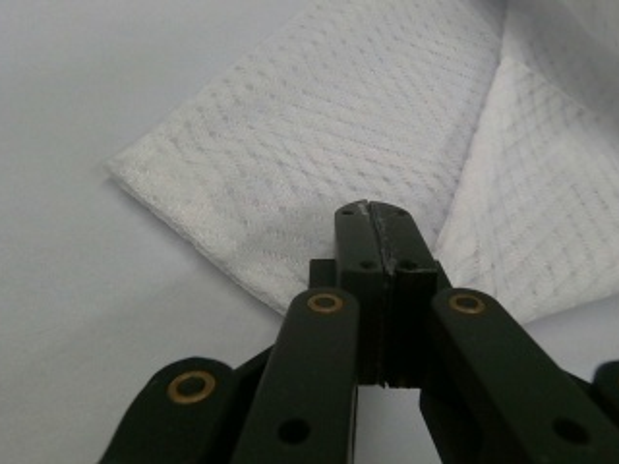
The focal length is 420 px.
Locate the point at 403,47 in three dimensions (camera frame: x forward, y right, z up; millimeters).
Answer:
(148, 33, 66)

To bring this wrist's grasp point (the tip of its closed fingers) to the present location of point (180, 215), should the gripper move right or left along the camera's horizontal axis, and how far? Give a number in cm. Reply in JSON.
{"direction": "left", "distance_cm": 4.6}

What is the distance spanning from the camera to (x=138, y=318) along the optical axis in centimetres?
9.4

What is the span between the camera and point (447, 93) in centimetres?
14.4

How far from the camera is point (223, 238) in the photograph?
10.5 cm

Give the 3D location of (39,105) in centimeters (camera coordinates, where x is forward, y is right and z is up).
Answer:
(10.8, -6.8, 3.2)

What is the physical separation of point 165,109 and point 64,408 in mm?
76

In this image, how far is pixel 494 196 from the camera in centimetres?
12.5

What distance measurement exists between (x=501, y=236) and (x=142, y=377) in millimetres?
99

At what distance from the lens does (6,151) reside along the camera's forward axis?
0.102 meters

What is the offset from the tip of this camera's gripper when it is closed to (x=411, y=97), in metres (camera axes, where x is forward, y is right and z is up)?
(0.028, 0.020, 0.047)

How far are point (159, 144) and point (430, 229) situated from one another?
76mm

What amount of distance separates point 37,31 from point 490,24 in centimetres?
15.7

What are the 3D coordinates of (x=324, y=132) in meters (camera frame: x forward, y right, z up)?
(0.125, 0.004, 0.030)

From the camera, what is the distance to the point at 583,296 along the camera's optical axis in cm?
12.1

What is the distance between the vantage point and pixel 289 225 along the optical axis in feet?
0.355

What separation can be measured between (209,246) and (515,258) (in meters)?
0.083

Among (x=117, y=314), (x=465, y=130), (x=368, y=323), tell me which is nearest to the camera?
(x=368, y=323)

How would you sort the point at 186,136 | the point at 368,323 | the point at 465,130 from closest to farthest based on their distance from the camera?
the point at 368,323 < the point at 186,136 < the point at 465,130

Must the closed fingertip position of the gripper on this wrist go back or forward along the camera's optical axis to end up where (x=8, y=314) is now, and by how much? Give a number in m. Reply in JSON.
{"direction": "back", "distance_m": 0.022}

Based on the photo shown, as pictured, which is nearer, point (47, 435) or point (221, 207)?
point (47, 435)

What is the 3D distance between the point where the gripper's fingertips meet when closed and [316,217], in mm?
14

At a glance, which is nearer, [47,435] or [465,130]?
[47,435]

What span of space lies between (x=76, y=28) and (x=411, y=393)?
0.132 meters

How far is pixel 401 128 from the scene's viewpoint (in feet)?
0.437

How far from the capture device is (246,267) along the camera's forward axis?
104mm
